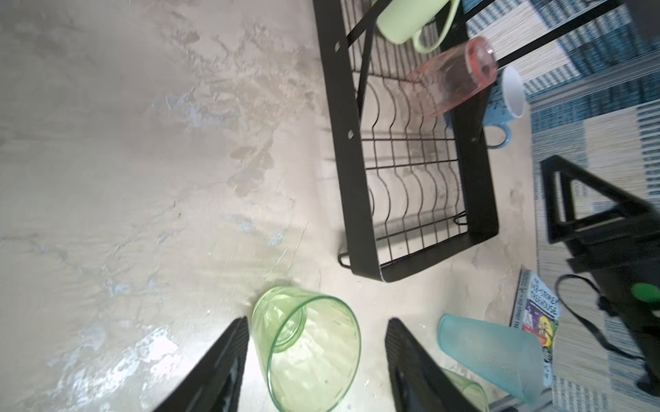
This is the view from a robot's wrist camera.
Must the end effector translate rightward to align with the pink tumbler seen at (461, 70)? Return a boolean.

true

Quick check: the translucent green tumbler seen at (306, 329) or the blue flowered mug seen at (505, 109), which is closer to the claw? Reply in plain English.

The translucent green tumbler is the closer one.

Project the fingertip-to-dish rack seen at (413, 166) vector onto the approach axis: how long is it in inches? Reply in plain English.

About 11.9 inches, forward only.

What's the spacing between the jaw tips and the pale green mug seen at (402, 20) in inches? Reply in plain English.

15.0 inches, roughly.

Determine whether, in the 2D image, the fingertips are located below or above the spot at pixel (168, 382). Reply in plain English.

In the 2D image, the fingertips are above the spot at pixel (168, 382).

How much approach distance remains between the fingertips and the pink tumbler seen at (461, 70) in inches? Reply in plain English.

Estimated 11.5 inches.

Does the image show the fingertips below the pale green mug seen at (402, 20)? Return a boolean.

True.

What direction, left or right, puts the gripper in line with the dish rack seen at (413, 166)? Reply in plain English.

The dish rack seen at (413, 166)? right.

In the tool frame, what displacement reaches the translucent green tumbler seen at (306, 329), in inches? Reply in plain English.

You'd move 0.6 inches left, 5.9 inches down and 4.2 inches forward.

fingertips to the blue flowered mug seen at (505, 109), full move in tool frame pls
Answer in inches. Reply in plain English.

In the end effector's own frame, reaching the blue flowered mug seen at (505, 109) takes a move of 11.8 inches right, 1.7 inches up and 13.0 inches forward.

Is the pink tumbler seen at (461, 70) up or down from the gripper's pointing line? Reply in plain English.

To aim directly at the pink tumbler seen at (461, 70), the end effector must shift, in its own frame, up.

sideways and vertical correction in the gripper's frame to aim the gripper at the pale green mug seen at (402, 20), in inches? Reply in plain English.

In gripper coordinates, pointing the fingers straight at the pale green mug seen at (402, 20) calls for a shift of 4.6 inches right and 6.0 inches up.

